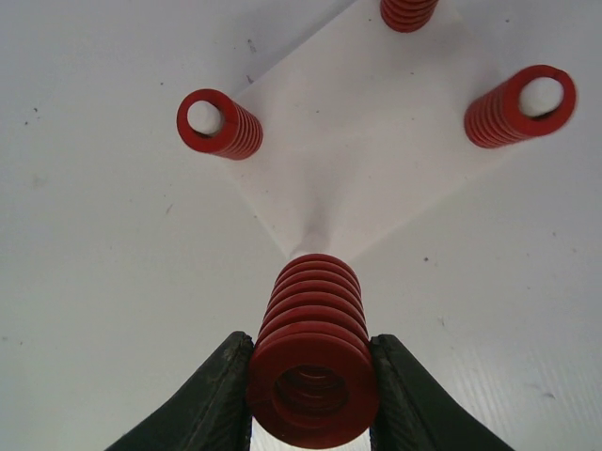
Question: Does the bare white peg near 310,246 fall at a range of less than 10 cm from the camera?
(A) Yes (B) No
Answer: (B)

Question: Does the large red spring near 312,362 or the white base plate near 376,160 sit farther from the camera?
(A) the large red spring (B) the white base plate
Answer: (B)

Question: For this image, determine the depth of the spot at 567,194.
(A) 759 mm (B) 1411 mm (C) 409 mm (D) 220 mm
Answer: (D)

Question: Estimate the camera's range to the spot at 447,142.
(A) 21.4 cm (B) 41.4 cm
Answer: (A)

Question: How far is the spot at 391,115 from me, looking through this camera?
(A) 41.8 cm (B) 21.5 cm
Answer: (B)

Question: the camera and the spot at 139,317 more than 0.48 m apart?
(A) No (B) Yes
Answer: (A)

